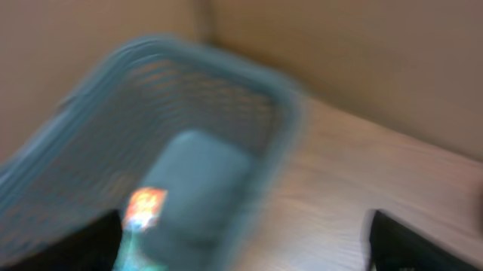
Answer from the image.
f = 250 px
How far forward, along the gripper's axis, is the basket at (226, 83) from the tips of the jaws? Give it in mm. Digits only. 292
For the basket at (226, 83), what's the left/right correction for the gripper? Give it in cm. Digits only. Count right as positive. -2.5
